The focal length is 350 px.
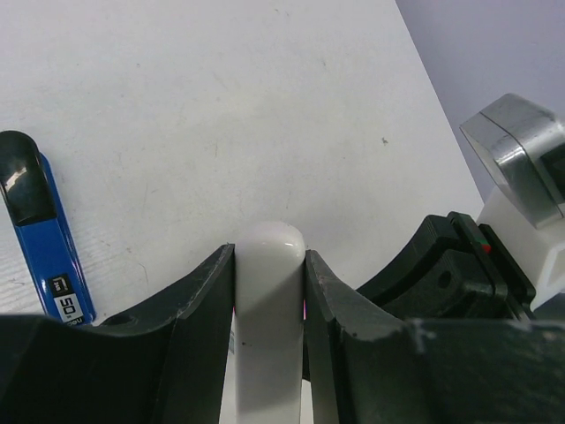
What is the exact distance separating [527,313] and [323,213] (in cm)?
30.1

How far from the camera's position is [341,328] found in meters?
0.067

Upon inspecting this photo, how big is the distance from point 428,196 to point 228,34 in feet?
1.206

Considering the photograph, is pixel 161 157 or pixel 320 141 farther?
pixel 320 141

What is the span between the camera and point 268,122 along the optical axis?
0.410 meters

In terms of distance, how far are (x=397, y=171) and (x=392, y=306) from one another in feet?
1.256

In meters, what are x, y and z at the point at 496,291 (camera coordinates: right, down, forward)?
(0.081, 0.028, 0.129)

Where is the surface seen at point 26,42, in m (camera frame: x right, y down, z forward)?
(-0.219, -0.149, 0.296)

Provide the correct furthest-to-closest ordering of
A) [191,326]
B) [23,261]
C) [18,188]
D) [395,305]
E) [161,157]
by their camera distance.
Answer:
1. [161,157]
2. [23,261]
3. [18,188]
4. [395,305]
5. [191,326]

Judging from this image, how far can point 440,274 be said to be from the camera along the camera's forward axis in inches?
5.69

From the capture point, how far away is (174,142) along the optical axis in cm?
34.7

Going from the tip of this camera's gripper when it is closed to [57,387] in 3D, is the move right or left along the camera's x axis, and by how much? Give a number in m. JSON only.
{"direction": "left", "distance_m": 0.020}

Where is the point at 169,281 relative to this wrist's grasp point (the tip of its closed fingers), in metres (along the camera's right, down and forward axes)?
(-0.098, 0.043, 0.169)

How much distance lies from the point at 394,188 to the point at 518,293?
37.8 centimetres

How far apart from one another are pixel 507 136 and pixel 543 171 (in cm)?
1.7

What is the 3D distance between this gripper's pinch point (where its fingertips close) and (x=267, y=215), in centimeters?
23.4

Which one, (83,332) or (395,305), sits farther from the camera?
(395,305)

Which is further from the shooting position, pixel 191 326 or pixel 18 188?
pixel 18 188

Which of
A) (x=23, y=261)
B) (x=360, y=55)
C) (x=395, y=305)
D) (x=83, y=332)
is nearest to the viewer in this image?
(x=83, y=332)

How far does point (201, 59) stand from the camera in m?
0.381

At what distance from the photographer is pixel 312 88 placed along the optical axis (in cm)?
45.6

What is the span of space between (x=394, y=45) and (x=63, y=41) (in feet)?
1.574

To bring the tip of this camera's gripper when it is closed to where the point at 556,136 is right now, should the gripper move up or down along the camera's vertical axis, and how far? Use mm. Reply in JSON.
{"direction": "up", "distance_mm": 43}

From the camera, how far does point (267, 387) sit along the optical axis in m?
0.142

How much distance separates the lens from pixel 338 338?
0.198 ft

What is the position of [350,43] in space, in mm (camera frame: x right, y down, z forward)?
(103, -256, 514)

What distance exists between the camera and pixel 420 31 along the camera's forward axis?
0.617m
